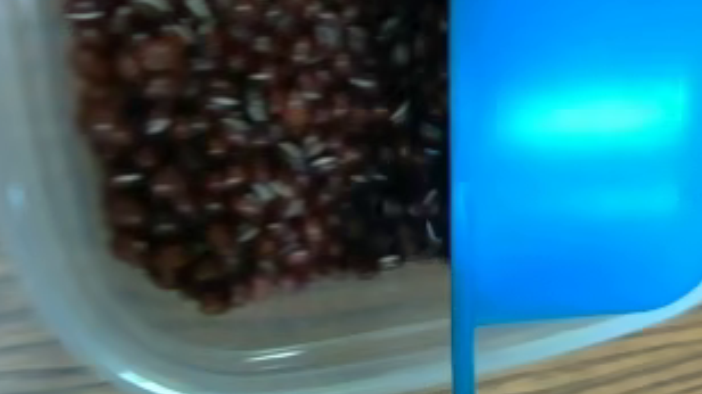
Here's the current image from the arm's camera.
Please verify whether the lens is less than 0.27 m from pixel (108, 169). Answer yes or no.
Yes.
What's the depth of pixel (406, 365) in this frame?
About 0.146 m.
Compute the depth of pixel (49, 256) in camera coordinates.
About 0.128 m.
In this photo, does pixel (263, 210) lie less than 0.3 m from the point the shot was taken from? Answer yes or no.
Yes.
Pixel (108, 169) to pixel (49, 256), how far?
My estimate is 0.025 m.
Checking: how far is pixel (402, 256) from my camera right now?
0.179 m or so.
What is the true 3D distance from pixel (406, 365) to pixel (238, 278)?
roughly 0.041 m
